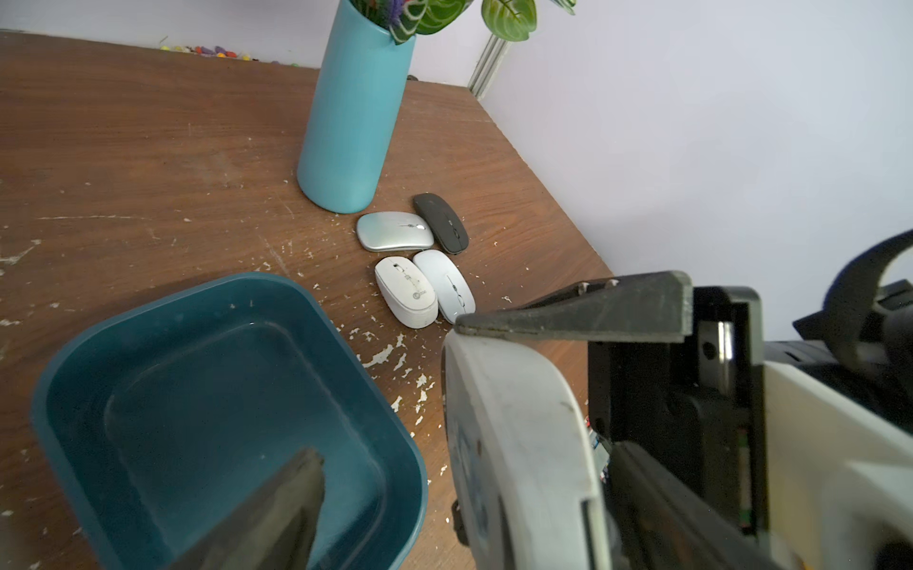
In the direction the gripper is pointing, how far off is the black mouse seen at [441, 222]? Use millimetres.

406 mm forward.

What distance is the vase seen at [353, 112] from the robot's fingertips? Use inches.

12.8 in in a straight line.

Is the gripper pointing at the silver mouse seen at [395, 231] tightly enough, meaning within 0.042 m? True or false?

False.

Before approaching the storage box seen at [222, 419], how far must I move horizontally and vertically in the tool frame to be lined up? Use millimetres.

The alignment correction needed for the storage box seen at [222, 419] in the end effector's frame is 191 mm to the left and 121 mm down.

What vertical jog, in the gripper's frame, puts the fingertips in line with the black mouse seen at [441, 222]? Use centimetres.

The TCP, moving up or down in the end effector's frame to center on the black mouse seen at [441, 222], needs to go 5.5 cm down.

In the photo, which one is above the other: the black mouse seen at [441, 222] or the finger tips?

In the photo, the black mouse seen at [441, 222] is above the finger tips.

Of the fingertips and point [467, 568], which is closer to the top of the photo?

The fingertips are nearer the top of the photo than point [467, 568].

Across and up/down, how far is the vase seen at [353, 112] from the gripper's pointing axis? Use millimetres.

The sideways and vertical offset from the gripper's axis to the vase seen at [353, 112] is 107 mm to the left and 84 mm up.

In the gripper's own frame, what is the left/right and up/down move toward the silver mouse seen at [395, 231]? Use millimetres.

Go 86 mm to the left and 50 mm down.

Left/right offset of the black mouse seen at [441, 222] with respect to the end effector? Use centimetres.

It's 2.8 cm to the left.

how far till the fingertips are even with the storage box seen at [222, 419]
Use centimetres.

Close to 12.1 cm.

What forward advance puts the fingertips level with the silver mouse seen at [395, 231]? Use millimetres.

Close to 349 mm.

